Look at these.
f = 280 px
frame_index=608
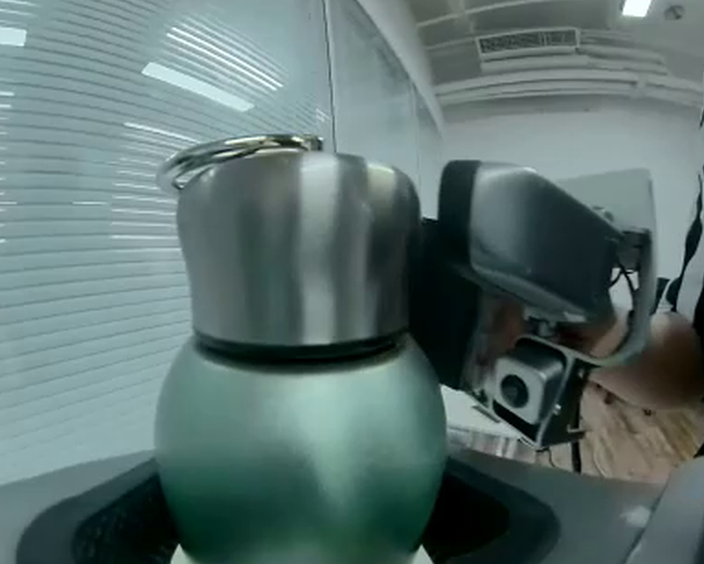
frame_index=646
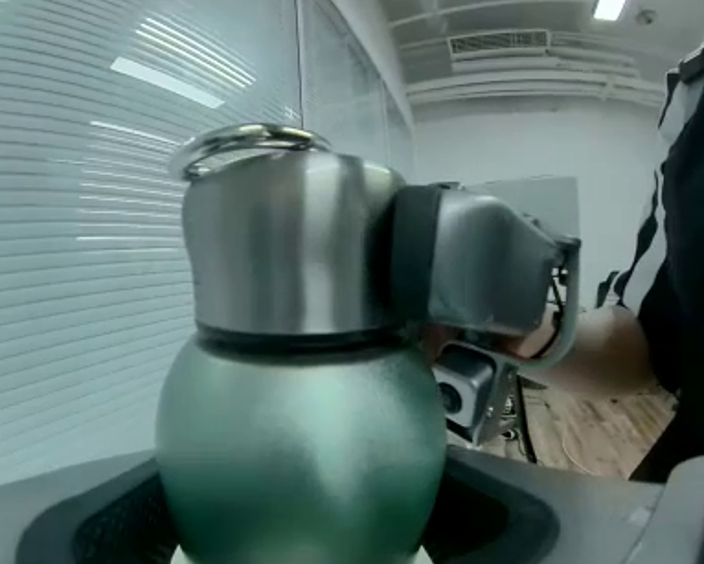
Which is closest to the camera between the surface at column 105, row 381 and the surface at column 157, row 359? The surface at column 105, row 381.
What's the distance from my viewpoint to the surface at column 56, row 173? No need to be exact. 10 inches.
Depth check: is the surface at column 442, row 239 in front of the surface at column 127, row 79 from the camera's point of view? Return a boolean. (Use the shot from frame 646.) True
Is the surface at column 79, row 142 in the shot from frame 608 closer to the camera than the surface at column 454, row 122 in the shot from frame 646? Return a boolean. True
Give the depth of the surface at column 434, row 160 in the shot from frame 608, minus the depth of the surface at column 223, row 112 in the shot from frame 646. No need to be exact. 73 inches.
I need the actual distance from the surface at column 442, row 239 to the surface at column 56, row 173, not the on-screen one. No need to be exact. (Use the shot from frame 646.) 19 inches.
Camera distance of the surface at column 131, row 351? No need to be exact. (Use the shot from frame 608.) 14 inches.
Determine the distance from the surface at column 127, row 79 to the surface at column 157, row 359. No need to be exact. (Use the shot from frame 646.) 20 inches.
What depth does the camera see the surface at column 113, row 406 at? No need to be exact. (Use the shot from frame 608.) 12 inches.
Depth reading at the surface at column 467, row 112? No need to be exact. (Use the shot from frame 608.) 113 inches.
